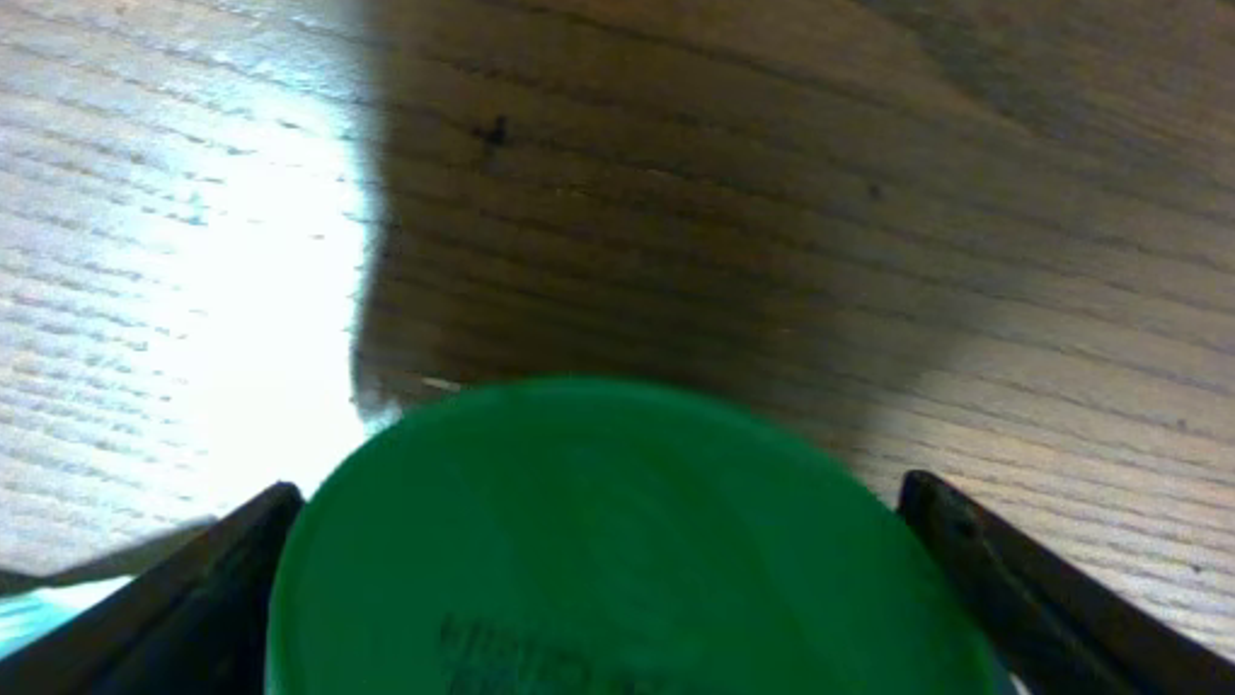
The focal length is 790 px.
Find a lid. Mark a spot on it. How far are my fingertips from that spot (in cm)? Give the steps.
Where the fingertips would meet: at (586, 549), depth ≈ 9.5 cm
Lid: at (582, 541), depth ≈ 7.2 cm
Forward = object depth − fingertip depth = 7.2 − 9.5 = -2.3 cm
Right of the fingertips ≈ 0.0 cm
Down from the fingertips ≈ -0.9 cm
Distance = √(forward² + right² + down²) = √((-2.3)² + 0.0² + (-0.9)²) = 2.5 cm
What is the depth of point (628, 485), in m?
0.077
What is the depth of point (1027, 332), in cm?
10.4
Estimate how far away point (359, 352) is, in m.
0.105
